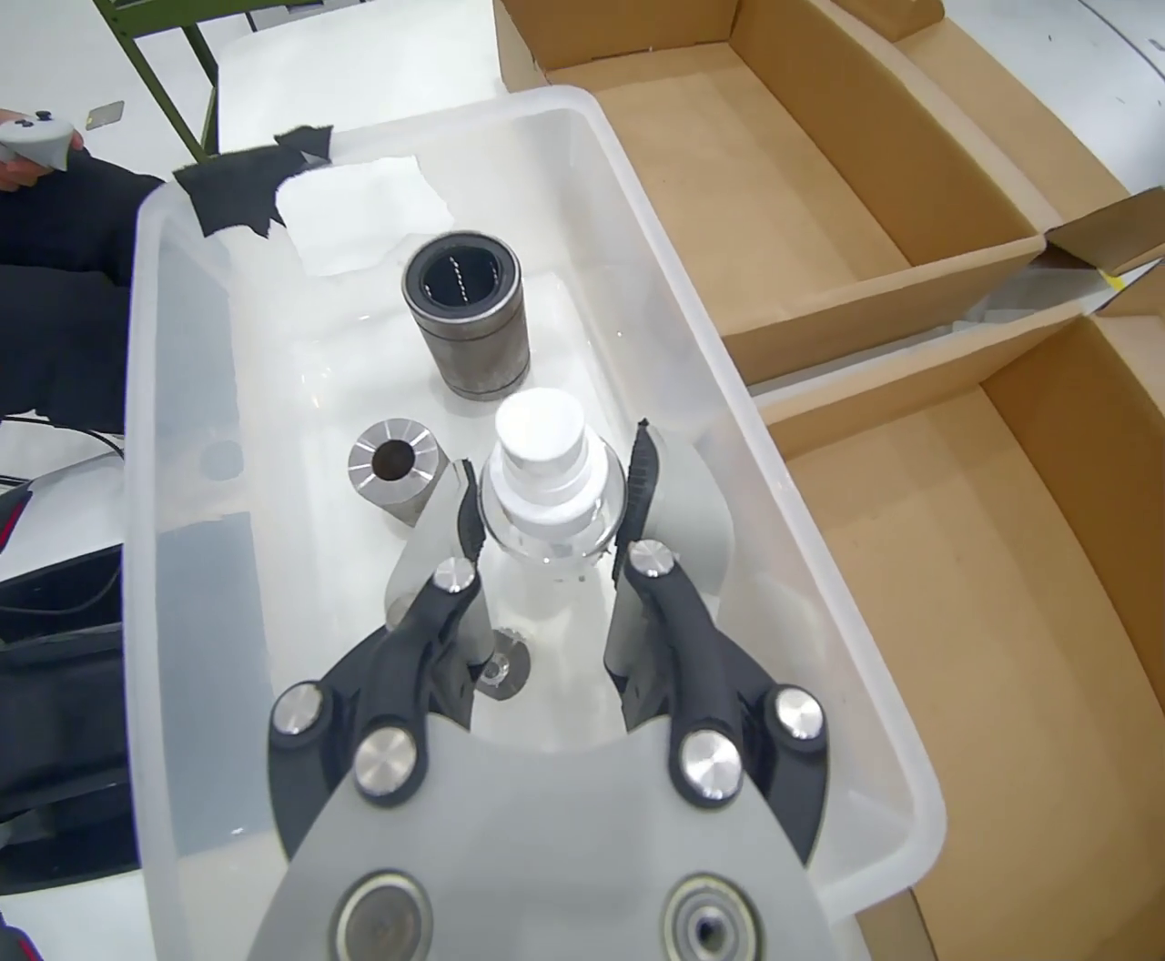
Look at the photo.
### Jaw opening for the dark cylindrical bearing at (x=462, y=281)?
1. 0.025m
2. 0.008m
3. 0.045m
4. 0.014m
3

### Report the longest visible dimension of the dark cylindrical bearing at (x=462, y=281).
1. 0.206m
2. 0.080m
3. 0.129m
2

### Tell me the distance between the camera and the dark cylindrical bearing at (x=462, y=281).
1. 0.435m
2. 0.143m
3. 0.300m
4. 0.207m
4

